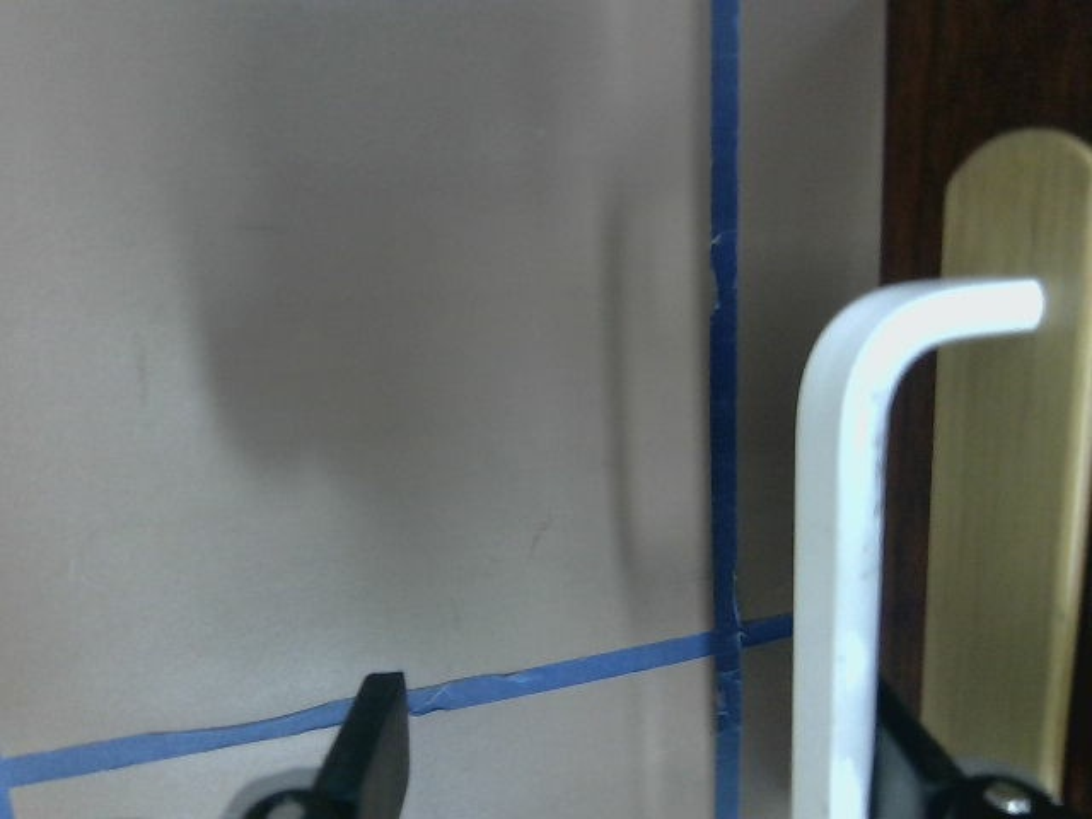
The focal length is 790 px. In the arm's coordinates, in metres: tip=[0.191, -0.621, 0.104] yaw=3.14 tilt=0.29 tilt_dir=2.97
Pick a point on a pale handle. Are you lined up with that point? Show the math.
Pale handle: at (840, 565)
Going straight down, the gripper lands at: (499, 536)
Offset right in the image ≈ 0.034 m
Offset up in the image ≈ 0.032 m, ignoring height (the point only appears below the landing spot because of the viewpoint)
Image right, in the arm's axes = (cos(yaw), sin(yaw)) = (cos(3.14), sin(3.14)) = (-1.000, 0.002)
Image up, in the arm's axes = (-sin(yaw), cos(yaw)) = (-0.002, -1.000)
Move = offset right × image right + offset up × image up = 0.034 × (-1.000, 0.002) + 0.032 × (-0.002, -1.000) = (-0.034, -0.032) m
Target = tip + move = (0.191, -0.621) + (-0.034, -0.032) = (0.157, -0.653) m
Distance to move = √((-0.034)² + (-0.032)²) = 0.047 m
Lined up (within 0.02 m)? 0.047 ≥ 0.02, so no
